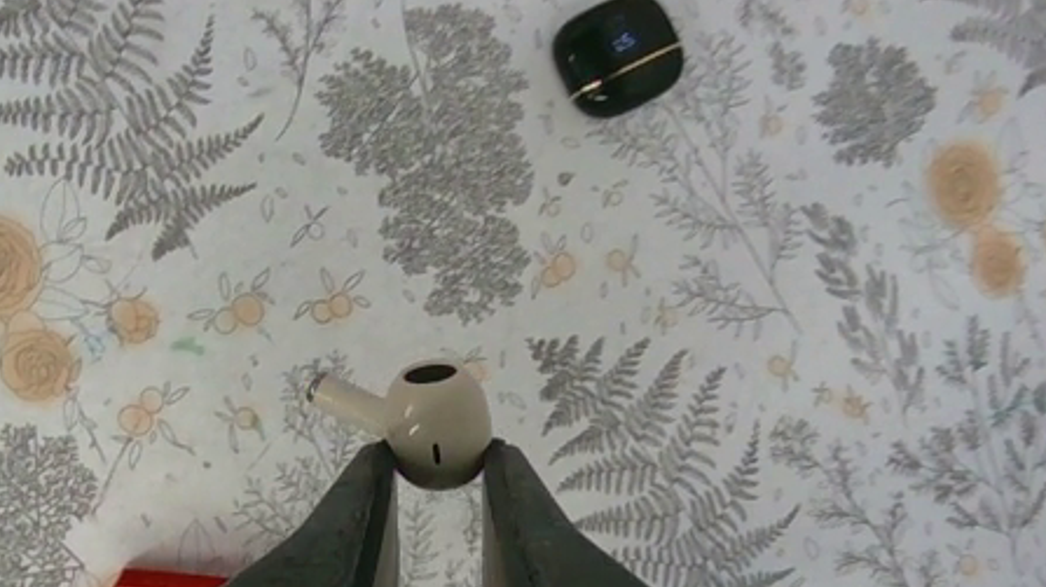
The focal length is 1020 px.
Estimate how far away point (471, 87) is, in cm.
42.2
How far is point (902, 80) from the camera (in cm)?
46.5
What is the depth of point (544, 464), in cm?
42.7
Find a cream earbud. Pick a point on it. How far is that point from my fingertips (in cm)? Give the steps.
Where the fingertips would meet: pixel (439, 468), depth ≈ 14.9 cm
Cream earbud: pixel (431, 415), depth ≈ 13.9 cm
Ahead = object depth - fingertip depth = 13.9 - 14.9 = -1.0 cm
Right of the fingertips ≈ -0.1 cm
Down from the fingertips ≈ -0.9 cm
Distance = √(ahead² + right² + down²) = √((-1.0)² + (-0.1)² + (-0.9)²) = 1.3 cm
